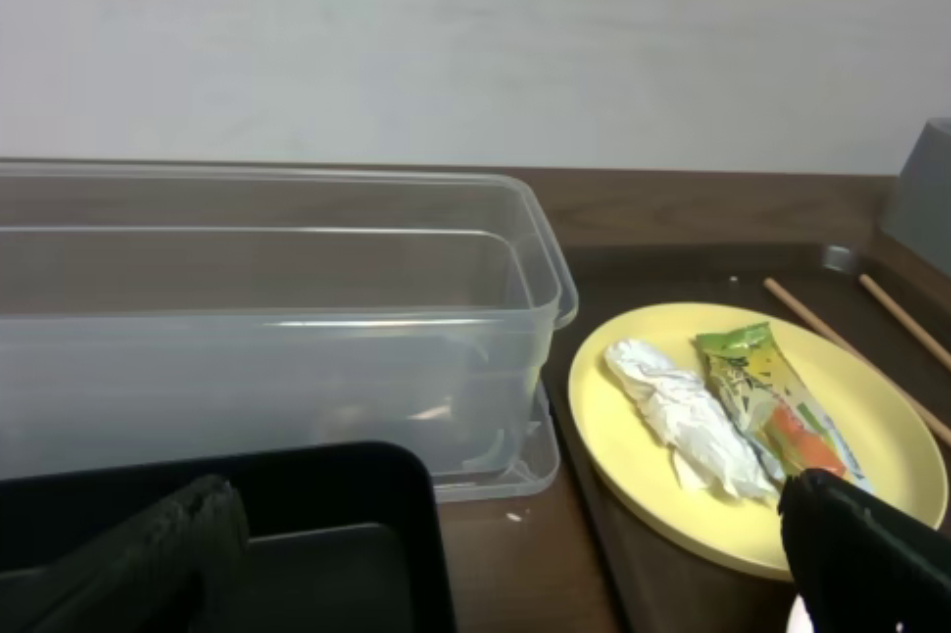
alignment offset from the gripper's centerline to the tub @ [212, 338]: left: 10.2 centimetres, then down: 4.2 centimetres
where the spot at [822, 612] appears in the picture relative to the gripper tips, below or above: below
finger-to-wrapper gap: 27.6 centimetres
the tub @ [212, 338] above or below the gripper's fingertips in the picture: above
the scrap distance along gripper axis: 17.7 centimetres
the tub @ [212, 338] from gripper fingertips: 16.1 centimetres
